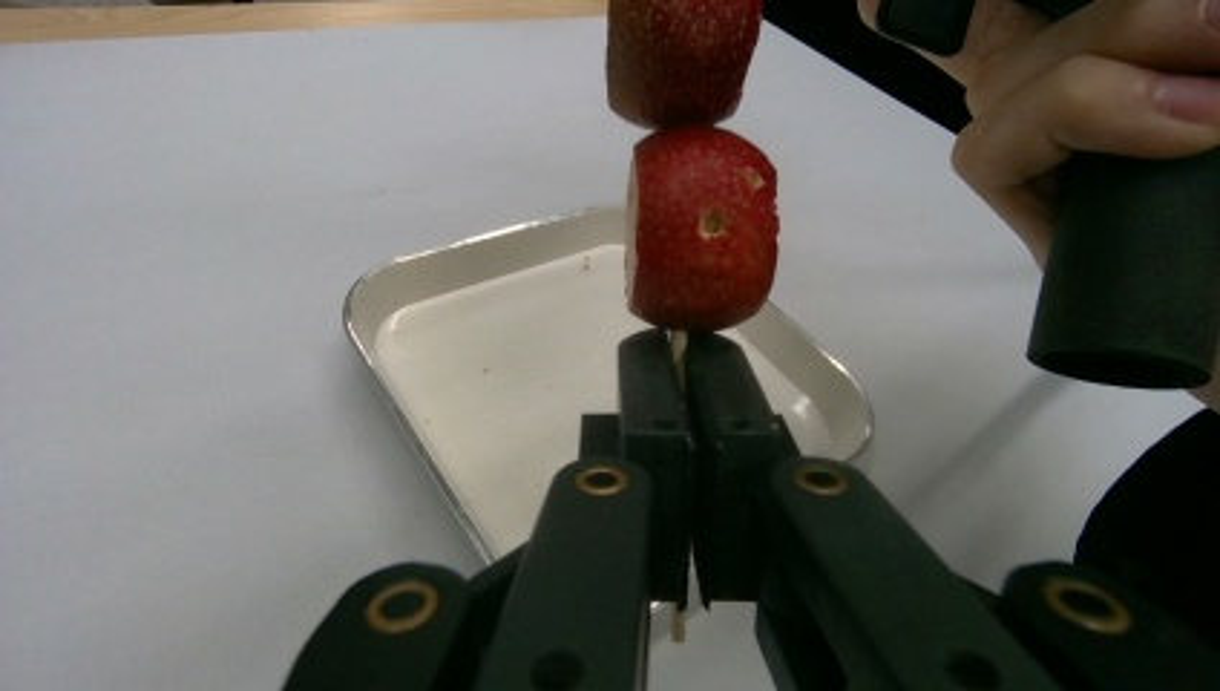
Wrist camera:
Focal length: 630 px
Distance of the red cored fruit at (700, 194) from the lens (centimetres)?

8.9

Could you estimate how far the small metal tray at (490, 321) is from the camera (centimetres)?

23.8

Is the red cored fruit at (700, 194) more than 1 centimetre in width?

yes

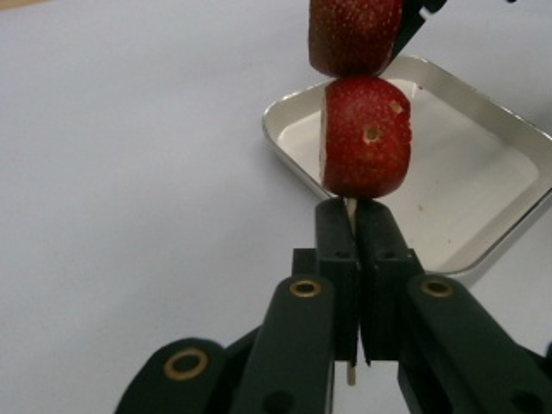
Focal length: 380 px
Distance of the small metal tray at (489, 166) from the lens (centimetres)?

24.1

Could you estimate how far the red cored fruit at (364, 109) is from the camera (centimetres)?

8.8

